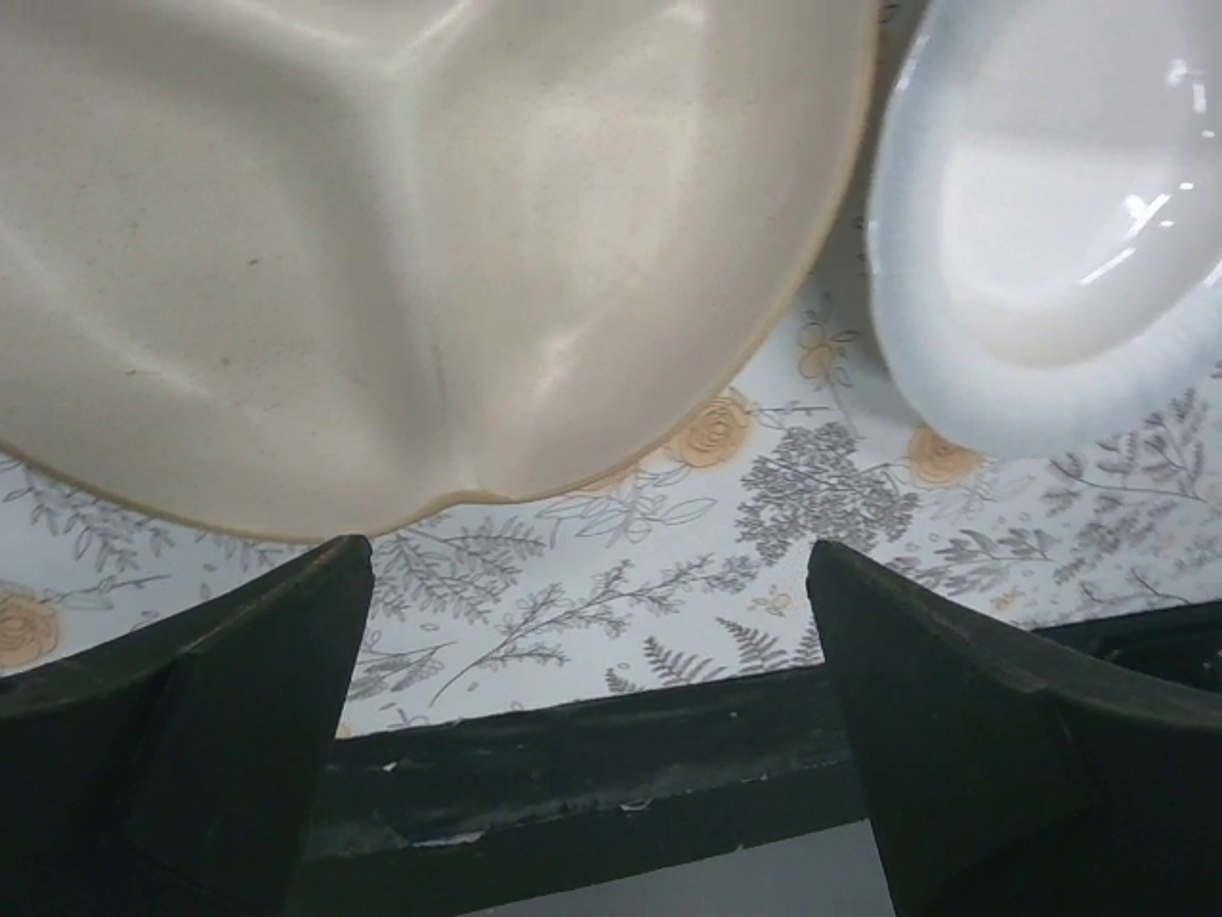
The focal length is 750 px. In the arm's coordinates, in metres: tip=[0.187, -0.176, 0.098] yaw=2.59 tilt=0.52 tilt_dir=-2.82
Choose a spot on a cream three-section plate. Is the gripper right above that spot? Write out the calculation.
Cream three-section plate: pixel (354, 266)
Spot straight below the gripper: (525, 451)
Gap right in the picture ≈ -0.034 m
Gap up in the picture ≈ 0.047 m
Picture right, in the arm's axes = (cos(yaw), sin(yaw)) = (cos(2.59), sin(2.59)) = (-0.852, 0.524)
Picture up, in the arm's axes = (-sin(yaw), cos(yaw)) = (-0.524, -0.852)
Move = gap right × picture right + gap up × picture up = -0.034 × (-0.852, 0.524) + 0.047 × (-0.524, -0.852) = (0.004, -0.058) m
Target = tip + move = (0.187, -0.176) + (0.004, -0.058) = (0.191, -0.234) m
Distance to move = √(0.004² + (-0.058)²) = 0.058 m
Lined up (within 0.02 m)? 0.058 ≥ 0.02, so no
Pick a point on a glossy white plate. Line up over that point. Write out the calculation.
Glossy white plate: pixel (1045, 201)
Spot straight below the gripper: (525, 451)
Gap right in the picture ≈ 0.177 m
Gap up in the picture ≈ 0.050 m
Picture right, in the arm's axes = (cos(yaw), sin(yaw)) = (cos(2.59), sin(2.59)) = (-0.852, 0.524)
Picture up, in the arm's axes = (-sin(yaw), cos(yaw)) = (-0.524, -0.852)
Move = gap right × picture right + gap up × picture up = 0.177 × (-0.852, 0.524) + 0.050 × (-0.524, -0.852) = (-0.177, 0.050) m
Target = tip + move = (0.187, -0.176) + (-0.177, 0.050) = (0.010, -0.126) m
Distance to move = √((-0.177)² + 0.050²) = 0.184 m
Lined up before moving (within 0.02 m)? 0.184 ≥ 0.02, so no
